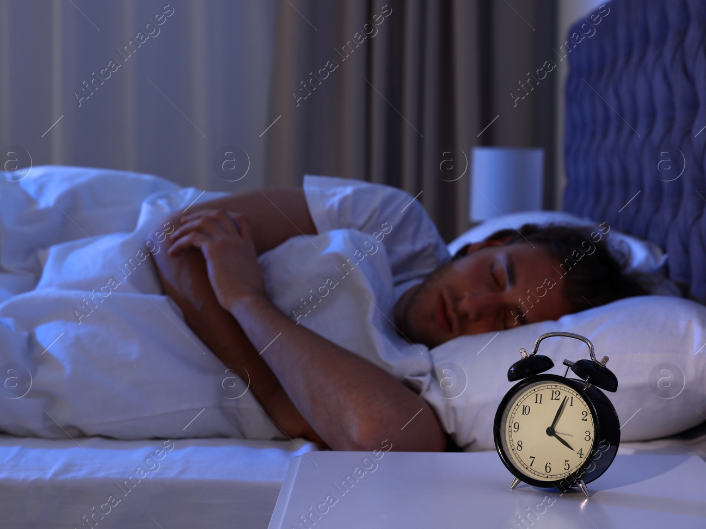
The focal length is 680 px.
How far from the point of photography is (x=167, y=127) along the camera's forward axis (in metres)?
2.96

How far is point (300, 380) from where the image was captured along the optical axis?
1031 millimetres

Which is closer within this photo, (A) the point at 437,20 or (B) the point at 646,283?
(B) the point at 646,283

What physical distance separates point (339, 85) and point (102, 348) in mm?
2016

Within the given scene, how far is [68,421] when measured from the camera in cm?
108

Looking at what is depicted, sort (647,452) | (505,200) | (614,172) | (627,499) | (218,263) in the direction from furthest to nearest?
1. (505,200)
2. (614,172)
3. (218,263)
4. (647,452)
5. (627,499)

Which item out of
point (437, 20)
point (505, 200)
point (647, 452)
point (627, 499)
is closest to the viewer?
point (627, 499)

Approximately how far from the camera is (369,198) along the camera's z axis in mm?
1546

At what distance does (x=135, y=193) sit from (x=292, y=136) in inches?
52.7

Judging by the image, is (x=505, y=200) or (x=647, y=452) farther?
(x=505, y=200)

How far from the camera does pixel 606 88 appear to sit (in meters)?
1.88

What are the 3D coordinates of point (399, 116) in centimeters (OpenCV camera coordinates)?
(20, -63, 287)

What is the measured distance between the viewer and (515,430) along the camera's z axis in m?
0.75

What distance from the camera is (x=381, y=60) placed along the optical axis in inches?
111

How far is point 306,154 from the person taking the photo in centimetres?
290

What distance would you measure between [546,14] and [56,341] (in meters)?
2.47

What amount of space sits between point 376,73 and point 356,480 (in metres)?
2.33

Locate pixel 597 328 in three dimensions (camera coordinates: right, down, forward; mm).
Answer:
(385, 101, 1077)

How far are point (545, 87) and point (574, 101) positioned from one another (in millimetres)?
655

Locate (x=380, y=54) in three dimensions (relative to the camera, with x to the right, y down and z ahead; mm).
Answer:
(114, -869, 2811)

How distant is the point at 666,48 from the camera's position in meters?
1.46

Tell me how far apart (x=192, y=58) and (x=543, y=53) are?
150 centimetres

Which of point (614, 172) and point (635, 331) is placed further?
point (614, 172)
